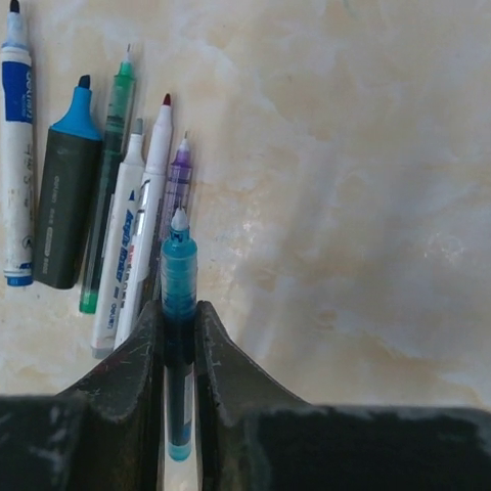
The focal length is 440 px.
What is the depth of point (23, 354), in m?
0.241
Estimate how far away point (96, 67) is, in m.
0.206
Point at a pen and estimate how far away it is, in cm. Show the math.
Position in the image: (124, 79)
Endpoints: (84, 312), (129, 52)
Apparent size = sqrt((129 - 84)^2 + (312 - 52)^2) = 264 px
Actual size ≈ 12.1 cm
Depth = focal length * actual size / apparent size = 440 * 12.1 / 264 = 20.2 cm
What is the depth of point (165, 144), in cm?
19.0
